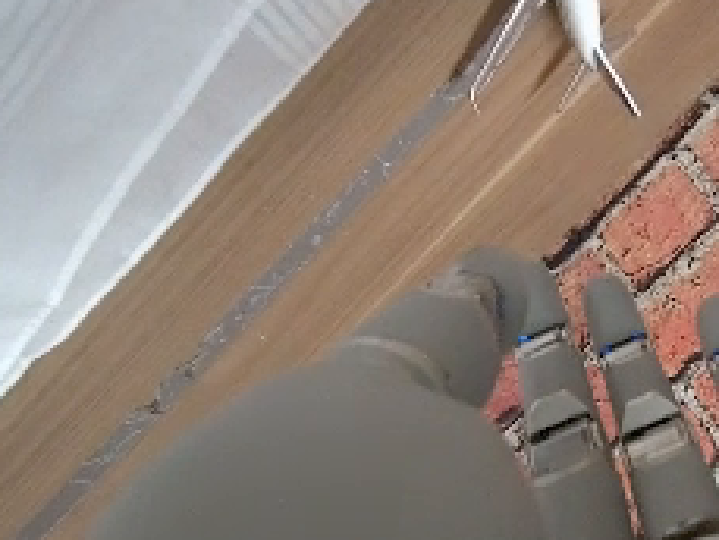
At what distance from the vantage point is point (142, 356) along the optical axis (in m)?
0.334

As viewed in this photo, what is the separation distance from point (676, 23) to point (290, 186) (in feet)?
0.884

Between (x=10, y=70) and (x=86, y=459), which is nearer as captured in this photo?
(x=10, y=70)

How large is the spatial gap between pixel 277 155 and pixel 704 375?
37.8 cm

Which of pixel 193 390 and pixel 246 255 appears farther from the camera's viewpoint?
pixel 193 390

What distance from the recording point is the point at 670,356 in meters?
0.514

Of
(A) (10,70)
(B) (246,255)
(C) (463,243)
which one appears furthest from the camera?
(C) (463,243)

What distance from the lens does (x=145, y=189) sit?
0.260m

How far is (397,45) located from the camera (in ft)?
0.939

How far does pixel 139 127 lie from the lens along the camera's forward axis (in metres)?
0.242

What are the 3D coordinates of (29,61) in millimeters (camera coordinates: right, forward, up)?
(-74, 211, 44)

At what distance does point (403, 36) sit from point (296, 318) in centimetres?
15.7

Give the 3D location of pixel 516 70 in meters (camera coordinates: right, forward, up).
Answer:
(0.077, 0.345, 0.089)

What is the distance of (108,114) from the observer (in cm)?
23.3

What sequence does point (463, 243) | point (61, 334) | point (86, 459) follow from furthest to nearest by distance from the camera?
point (463, 243) → point (86, 459) → point (61, 334)

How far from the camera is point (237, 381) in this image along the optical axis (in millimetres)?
398

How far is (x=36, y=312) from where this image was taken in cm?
27.4

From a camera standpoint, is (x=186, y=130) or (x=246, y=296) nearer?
(x=186, y=130)

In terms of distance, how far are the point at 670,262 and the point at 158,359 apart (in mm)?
380

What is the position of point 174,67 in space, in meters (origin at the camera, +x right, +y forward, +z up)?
(-0.047, 0.234, 0.051)

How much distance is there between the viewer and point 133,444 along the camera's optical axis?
0.381 m

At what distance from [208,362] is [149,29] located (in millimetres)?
178

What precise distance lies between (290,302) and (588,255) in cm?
28.4
